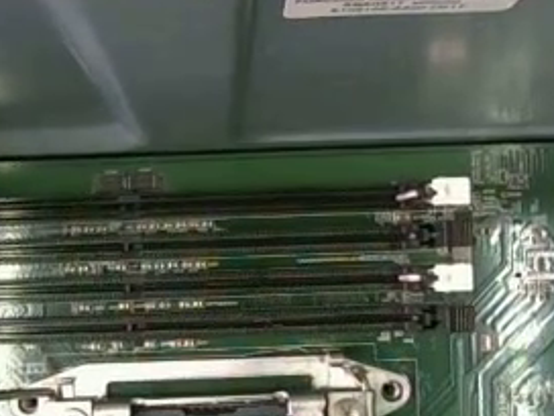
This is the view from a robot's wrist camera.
In camera coordinates, the case wall at <178, 43> has a depth of 11.8 cm.
The range from the camera to the surface at <410, 39> is 12.5 cm.
From where the picture was taken, the surface at <149, 174> is about 20.8 cm away.
Along the camera's viewing axis, the surface at <412, 166> is 21.1 cm out.
The range from the camera to the surface at <322, 86> is 15.2 cm.
The surface at <538, 31> appears at a camera distance of 12.3 cm.
From the viewpoint of this photo, the surface at <491, 286> is 21.2 cm away.
From the viewpoint of this photo, the surface at <131, 294> is 20.4 cm away.
